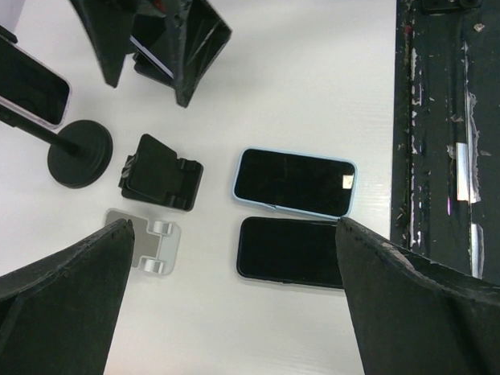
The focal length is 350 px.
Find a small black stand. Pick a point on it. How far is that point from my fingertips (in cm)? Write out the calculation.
Where the fingertips would meet: at (233, 226), depth ≈ 14.9 cm
Small black stand: at (160, 175), depth ≈ 43.7 cm
Ahead = object depth - fingertip depth = 43.7 - 14.9 = 28.8 cm
Right of the fingertips ≈ -9.5 cm
Down from the fingertips ≈ -2.8 cm
Total distance = sqrt(ahead^2 + right^2 + down^2) = sqrt(28.8^2 + (-9.5)^2 + (-2.8)^2) = 30.5 cm
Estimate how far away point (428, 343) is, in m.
0.077
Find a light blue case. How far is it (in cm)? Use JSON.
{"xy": [256, 203], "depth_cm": 44.3}
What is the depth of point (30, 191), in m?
0.560
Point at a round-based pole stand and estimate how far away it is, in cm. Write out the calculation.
Position in the image: (77, 167)
Edges: (62, 184), (98, 123)
Span in the image = sqrt((98 - 62)^2 + (184 - 123)^2) = 71 px
Actual span ≈ 11.0 cm
Distance from the camera = focal length * actual span / span in the image = 350 * 11.0 / 71 = 54.2 cm
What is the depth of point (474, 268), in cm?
36.6
